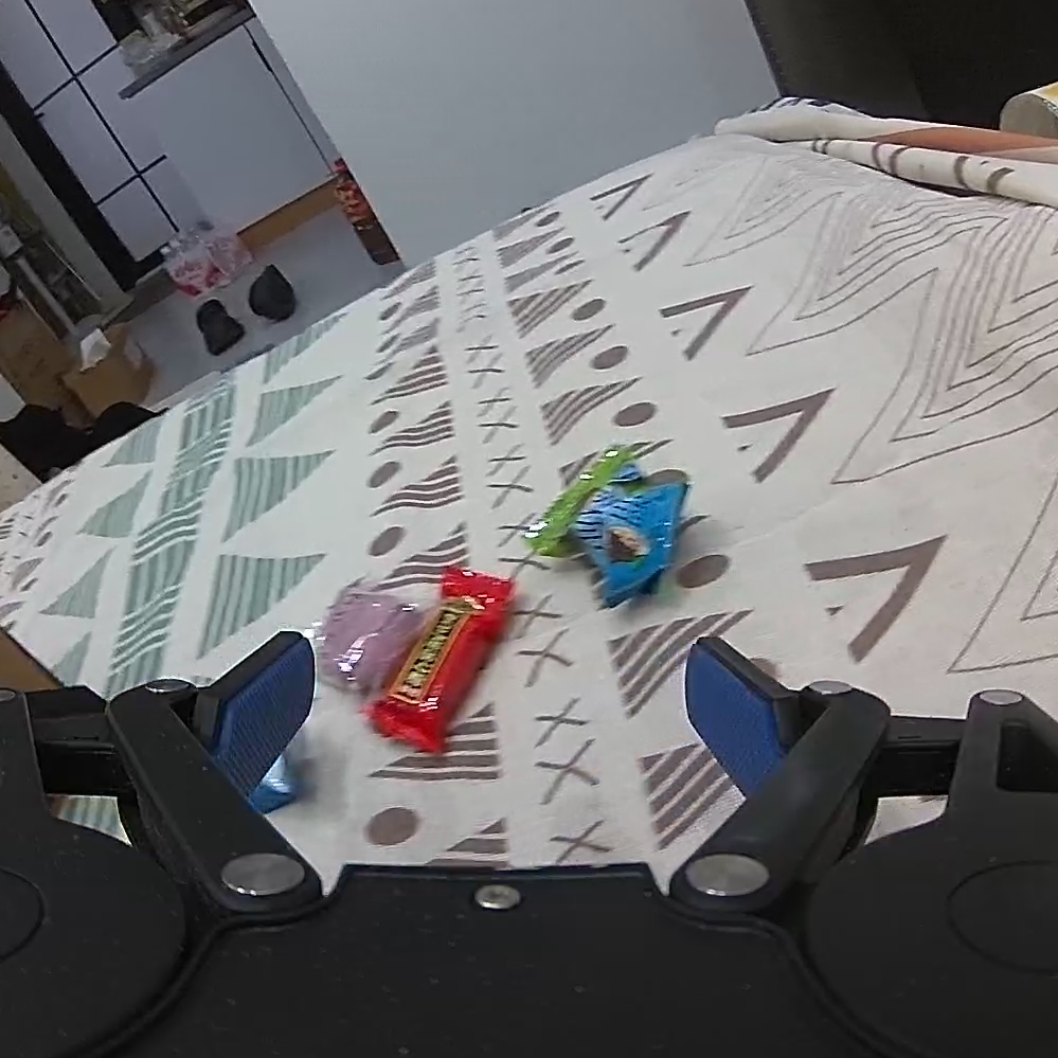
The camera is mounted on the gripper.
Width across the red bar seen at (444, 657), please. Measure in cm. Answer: 2.6
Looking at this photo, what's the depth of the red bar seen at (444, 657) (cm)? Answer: 27.0
